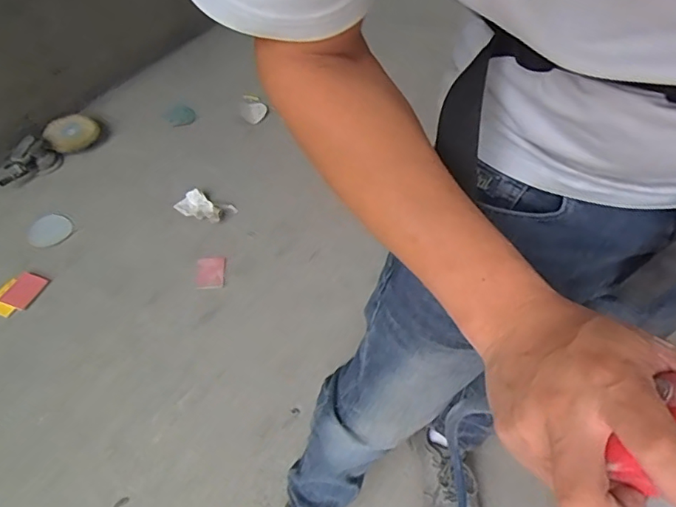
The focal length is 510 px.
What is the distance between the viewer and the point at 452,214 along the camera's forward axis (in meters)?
0.34

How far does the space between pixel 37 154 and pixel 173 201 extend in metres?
0.43

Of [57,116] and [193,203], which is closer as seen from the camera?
[193,203]

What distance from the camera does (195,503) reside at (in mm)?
964

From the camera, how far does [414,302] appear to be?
1.769 ft

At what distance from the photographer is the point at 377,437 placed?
0.64 m

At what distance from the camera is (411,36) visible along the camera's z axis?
624mm

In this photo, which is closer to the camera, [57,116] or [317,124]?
[317,124]

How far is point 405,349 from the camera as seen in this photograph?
56.8cm

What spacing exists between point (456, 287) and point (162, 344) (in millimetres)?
979

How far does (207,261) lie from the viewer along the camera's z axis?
1.37 metres

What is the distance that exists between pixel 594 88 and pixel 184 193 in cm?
130.4

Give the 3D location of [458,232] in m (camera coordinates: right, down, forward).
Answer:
(0.076, -0.013, 0.333)

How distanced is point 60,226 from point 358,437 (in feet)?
3.63

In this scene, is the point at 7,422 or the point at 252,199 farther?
the point at 252,199

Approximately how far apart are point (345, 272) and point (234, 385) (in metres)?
0.40

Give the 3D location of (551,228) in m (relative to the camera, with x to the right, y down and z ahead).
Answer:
(0.186, -0.022, 0.464)

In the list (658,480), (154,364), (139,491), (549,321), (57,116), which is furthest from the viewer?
(57,116)

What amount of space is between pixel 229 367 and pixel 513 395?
0.96 m

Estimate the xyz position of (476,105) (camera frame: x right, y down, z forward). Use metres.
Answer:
(0.099, -0.107, 0.379)

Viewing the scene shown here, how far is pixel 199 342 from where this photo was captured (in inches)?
46.67

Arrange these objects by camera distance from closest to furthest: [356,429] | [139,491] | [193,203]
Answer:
1. [356,429]
2. [139,491]
3. [193,203]

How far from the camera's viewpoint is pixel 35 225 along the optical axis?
132.2 centimetres
